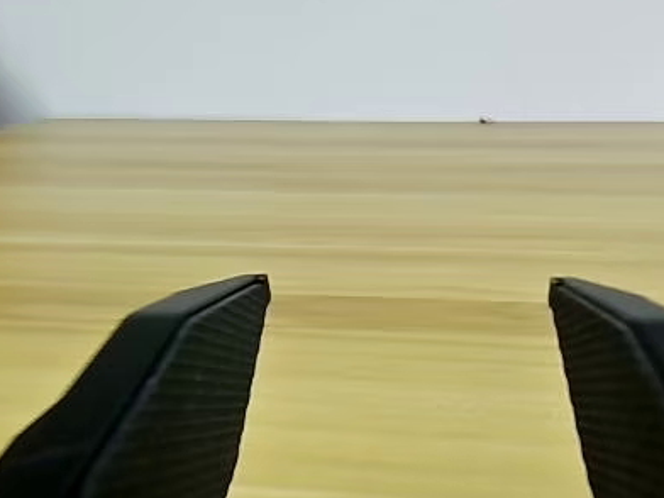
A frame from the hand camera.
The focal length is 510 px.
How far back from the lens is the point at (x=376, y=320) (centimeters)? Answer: About 27.4 cm.
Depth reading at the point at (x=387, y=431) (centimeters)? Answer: Depth: 20.2 cm.
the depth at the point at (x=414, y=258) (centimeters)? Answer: Roughly 33.9 cm.
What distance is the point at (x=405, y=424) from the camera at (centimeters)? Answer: 20.5 cm or so.
